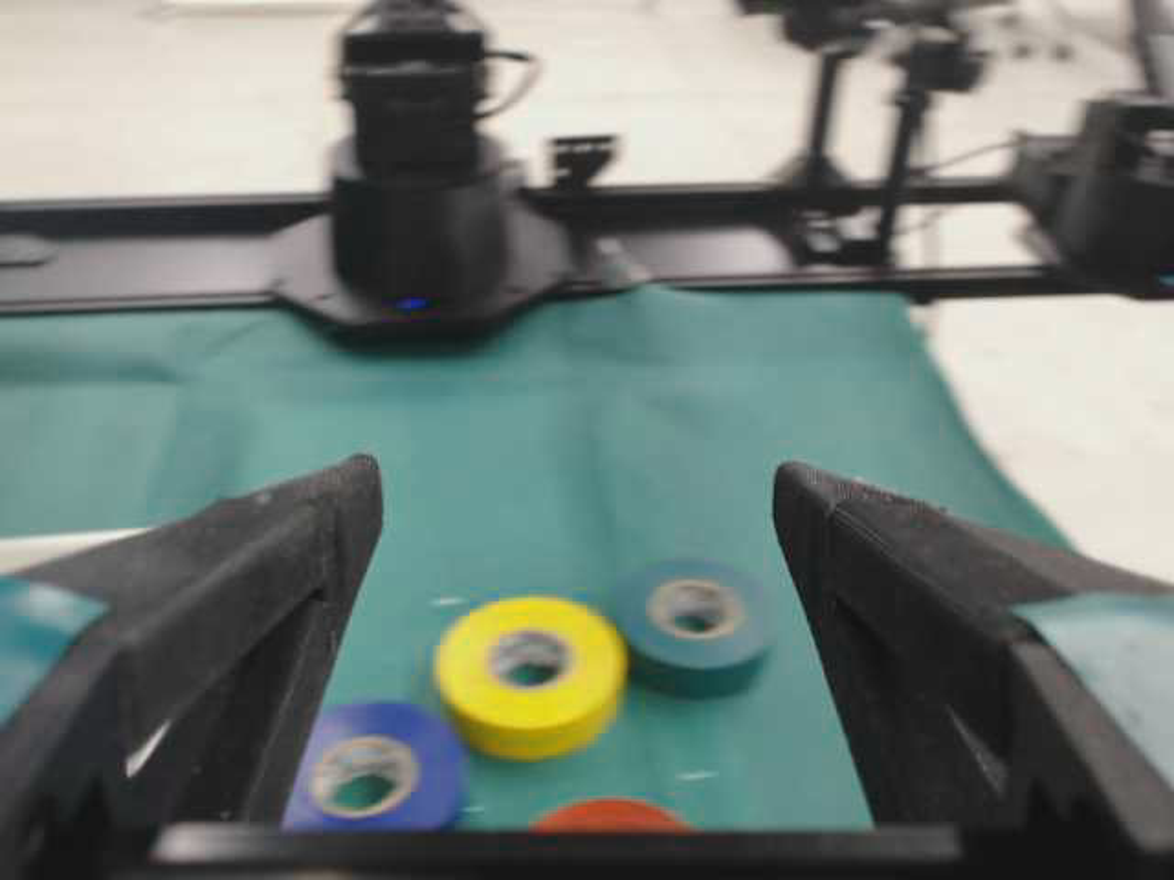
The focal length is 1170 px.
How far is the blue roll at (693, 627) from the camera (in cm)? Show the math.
Real size ≈ 6.6 cm
Edge pixels: (619, 627), (771, 627)
Size in pixels = 771 − 619 = 152 px
Depth = focal length × real size / size in pixels = 1170 × 6.6 / 152 = 50.8 cm
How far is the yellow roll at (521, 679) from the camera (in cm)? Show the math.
Real size ≈ 7.6 cm
Edge pixels: (435, 679), (622, 679)
Size in pixels = 622 − 435 = 187 px
Depth = focal length × real size / size in pixels = 1170 × 7.6 / 187 = 47.6 cm
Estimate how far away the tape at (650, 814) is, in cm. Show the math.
Real size ≈ 4.5 cm
Edge pixels: (547, 814), (672, 814)
Size in pixels = 672 − 547 = 125 px
Depth = focal length × real size / size in pixels = 1170 × 4.5 / 125 = 42.1 cm
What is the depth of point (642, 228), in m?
0.92
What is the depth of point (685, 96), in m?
3.46
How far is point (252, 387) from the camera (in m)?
0.71
